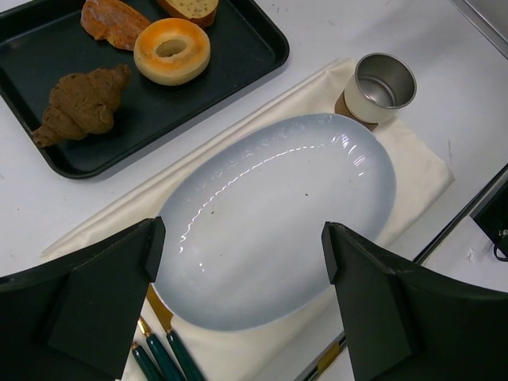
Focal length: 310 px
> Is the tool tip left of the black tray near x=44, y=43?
no
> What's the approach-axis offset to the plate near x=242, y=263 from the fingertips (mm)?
81
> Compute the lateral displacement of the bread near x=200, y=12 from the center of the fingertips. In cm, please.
left: 7.0
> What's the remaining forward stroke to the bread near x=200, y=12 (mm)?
375
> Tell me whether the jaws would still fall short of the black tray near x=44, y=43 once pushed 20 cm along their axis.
yes
